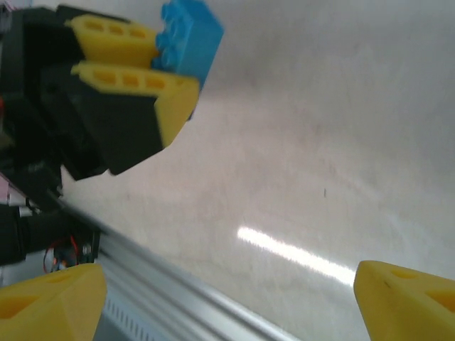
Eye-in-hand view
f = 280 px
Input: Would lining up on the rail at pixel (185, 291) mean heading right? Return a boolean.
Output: false
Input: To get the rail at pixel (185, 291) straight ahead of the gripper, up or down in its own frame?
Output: down
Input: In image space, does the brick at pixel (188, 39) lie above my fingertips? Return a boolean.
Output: true
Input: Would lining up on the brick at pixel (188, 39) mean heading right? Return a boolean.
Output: false
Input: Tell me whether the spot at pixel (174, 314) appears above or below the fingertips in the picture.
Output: below
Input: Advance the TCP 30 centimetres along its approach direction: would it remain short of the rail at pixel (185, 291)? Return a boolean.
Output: false
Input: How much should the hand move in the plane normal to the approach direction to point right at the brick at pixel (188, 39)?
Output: left 2.0 centimetres and up 7.0 centimetres
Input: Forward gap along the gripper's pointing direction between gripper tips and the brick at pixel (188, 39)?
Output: roughly 8.8 centimetres
